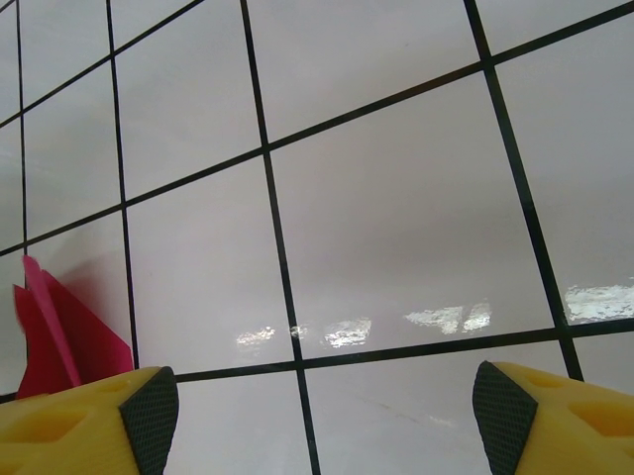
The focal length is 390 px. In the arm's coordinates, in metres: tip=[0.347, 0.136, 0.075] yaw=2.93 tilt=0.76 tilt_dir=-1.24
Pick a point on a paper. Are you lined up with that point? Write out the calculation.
Paper: pixel (58, 336)
Spot straight below the gripper: (398, 354)
Gap right in the image ≈ -0.192 m
Gap up in the image ≈ 0.004 m
Image right, in the arm's axes = (cos(yaw), sin(yaw)) = (cos(2.93), sin(2.93)) = (-0.978, 0.210)
Image up, in the arm's axes = (-sin(yaw), cos(yaw)) = (-0.210, -0.978)
Move = gap right × image right + gap up × image up = -0.192 × (-0.978, 0.210) + 0.004 × (-0.210, -0.978) = (0.187, -0.044) m
Goal = tip + move = (0.347, 0.136) + (0.187, -0.044) = (0.534, 0.092) m
Length of the move = √(0.187² + (-0.044)²) = 0.192 m
Lined up (within 0.02 m)? 0.192 ≥ 0.02, so no
